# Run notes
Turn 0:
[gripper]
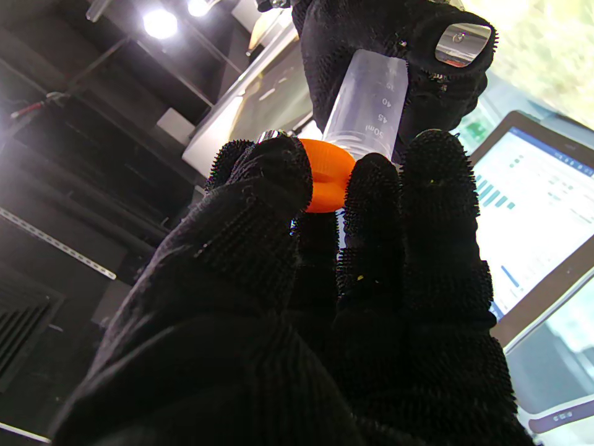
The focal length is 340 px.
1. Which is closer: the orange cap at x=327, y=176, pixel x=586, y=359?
the orange cap at x=327, y=176
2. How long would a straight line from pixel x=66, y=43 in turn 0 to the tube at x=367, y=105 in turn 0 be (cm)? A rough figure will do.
484 centimeters
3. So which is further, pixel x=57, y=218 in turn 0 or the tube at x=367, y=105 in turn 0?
pixel x=57, y=218 in turn 0
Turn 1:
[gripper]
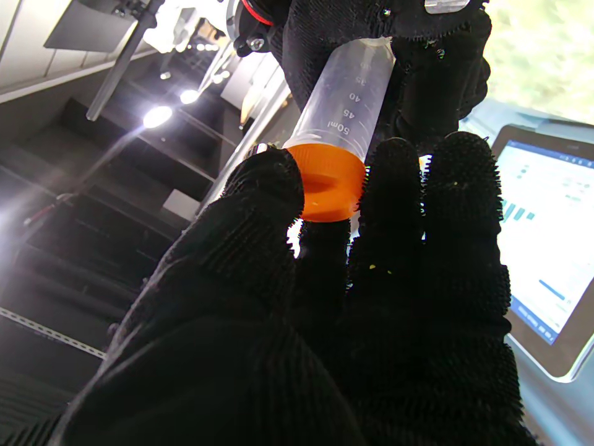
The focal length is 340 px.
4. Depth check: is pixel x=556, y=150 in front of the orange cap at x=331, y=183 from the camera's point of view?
no
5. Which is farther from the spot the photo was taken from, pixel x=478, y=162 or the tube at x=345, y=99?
the tube at x=345, y=99
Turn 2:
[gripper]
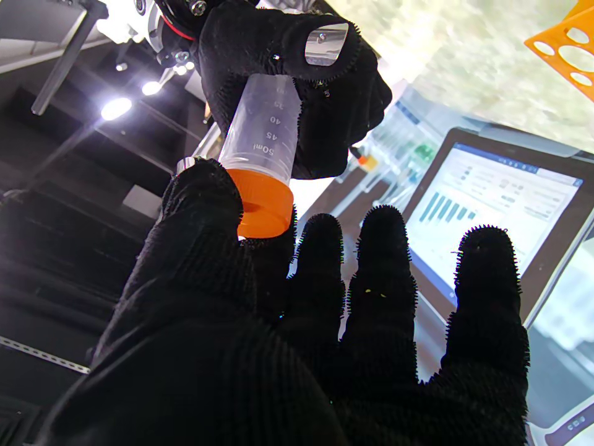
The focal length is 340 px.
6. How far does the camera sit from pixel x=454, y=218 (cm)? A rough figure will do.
72 centimeters
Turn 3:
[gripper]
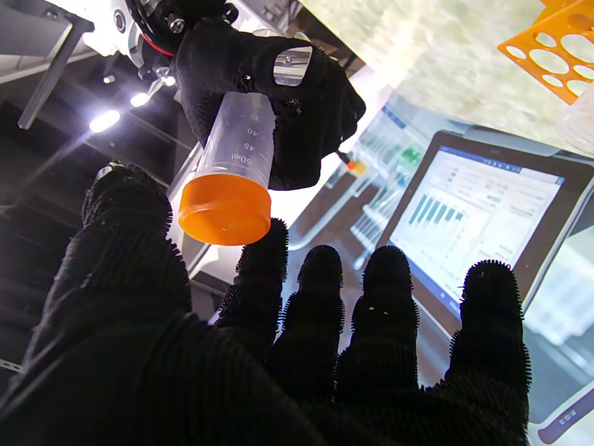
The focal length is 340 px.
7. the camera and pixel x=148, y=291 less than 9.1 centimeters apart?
yes
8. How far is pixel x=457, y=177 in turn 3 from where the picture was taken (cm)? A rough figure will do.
75 centimeters
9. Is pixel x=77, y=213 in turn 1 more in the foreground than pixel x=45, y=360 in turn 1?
no
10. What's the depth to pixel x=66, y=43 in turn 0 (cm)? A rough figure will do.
369 centimeters
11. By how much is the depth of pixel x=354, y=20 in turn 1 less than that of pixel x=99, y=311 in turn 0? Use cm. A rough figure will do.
216 centimeters
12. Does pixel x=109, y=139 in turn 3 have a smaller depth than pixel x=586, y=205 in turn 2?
no
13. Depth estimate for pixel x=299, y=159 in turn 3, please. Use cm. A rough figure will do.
15 centimeters
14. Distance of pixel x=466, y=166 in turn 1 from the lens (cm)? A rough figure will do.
10 centimeters
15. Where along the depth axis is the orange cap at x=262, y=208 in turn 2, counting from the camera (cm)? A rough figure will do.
13 centimeters
